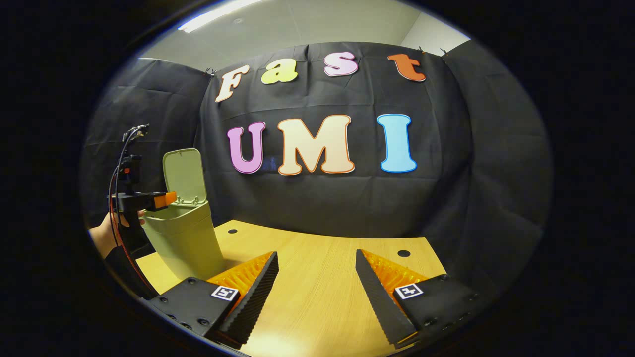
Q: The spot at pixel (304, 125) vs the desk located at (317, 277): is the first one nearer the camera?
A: No.
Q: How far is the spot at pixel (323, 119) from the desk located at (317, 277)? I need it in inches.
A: 27.7 in.
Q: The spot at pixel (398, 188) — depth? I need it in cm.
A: 63.1 cm.
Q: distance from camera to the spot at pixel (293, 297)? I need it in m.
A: 0.362 m.
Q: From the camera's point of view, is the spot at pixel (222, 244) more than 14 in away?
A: Yes.
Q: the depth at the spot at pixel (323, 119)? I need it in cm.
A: 65.1 cm.
